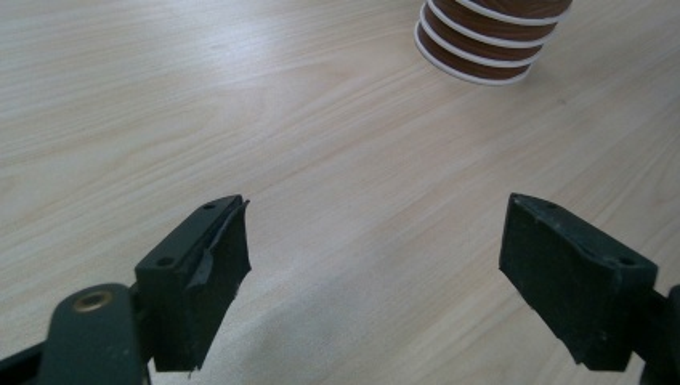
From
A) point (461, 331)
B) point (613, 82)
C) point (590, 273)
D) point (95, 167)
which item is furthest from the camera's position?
point (613, 82)

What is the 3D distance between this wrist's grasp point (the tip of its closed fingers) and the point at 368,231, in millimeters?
49

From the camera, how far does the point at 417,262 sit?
156 millimetres

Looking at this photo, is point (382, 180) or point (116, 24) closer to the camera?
point (382, 180)

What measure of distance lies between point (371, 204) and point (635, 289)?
11.4cm

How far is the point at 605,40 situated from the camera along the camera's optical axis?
0.937ft

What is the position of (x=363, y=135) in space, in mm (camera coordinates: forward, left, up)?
(194, -13, 32)

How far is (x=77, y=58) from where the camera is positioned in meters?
0.20

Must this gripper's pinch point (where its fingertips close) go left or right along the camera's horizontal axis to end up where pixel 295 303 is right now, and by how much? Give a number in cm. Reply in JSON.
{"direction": "left", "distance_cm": 2.7}

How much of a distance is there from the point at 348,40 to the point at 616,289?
0.22m

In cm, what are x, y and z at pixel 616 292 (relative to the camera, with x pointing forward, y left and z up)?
(6.3, -5.1, -1.8)

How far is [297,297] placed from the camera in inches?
5.54

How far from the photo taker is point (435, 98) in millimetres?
219

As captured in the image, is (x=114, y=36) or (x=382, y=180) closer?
(x=382, y=180)

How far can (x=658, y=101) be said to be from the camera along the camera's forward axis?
24.7 centimetres

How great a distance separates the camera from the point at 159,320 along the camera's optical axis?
66mm

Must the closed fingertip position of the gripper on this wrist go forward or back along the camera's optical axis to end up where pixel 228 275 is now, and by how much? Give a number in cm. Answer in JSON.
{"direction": "back", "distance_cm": 2.9}

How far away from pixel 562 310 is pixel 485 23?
0.18 m

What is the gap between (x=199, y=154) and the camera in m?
0.17

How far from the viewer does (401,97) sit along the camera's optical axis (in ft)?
0.71

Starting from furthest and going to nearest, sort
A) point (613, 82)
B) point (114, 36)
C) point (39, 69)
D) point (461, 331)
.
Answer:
point (613, 82), point (114, 36), point (39, 69), point (461, 331)

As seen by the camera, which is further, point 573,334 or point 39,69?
point 39,69

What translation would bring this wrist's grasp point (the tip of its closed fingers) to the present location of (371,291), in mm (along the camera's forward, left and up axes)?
(32, -3, -34)

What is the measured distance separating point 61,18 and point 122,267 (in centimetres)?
18.5

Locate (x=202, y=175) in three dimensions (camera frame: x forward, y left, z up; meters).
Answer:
(0.167, 0.066, 0.008)

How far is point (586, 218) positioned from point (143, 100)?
245mm

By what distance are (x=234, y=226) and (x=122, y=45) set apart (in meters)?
0.19
